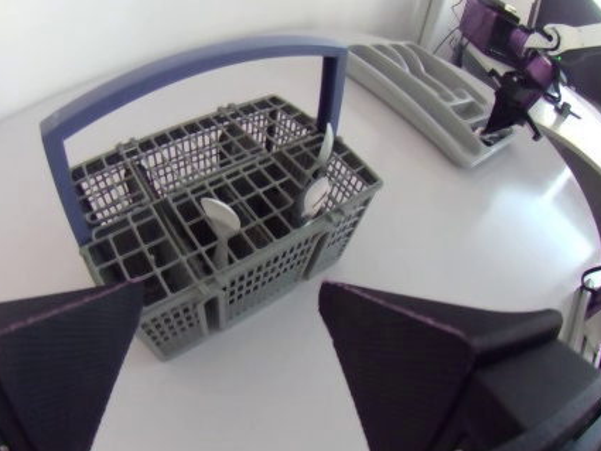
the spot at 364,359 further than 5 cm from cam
yep
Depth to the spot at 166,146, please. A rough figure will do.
24 cm
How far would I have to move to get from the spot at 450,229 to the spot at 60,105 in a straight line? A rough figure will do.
67 cm
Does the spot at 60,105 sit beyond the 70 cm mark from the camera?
nope
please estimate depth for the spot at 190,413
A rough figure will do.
23 cm
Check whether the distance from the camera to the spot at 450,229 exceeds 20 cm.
yep
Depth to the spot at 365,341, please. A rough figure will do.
8 cm
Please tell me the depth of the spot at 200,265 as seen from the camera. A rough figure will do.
19 cm
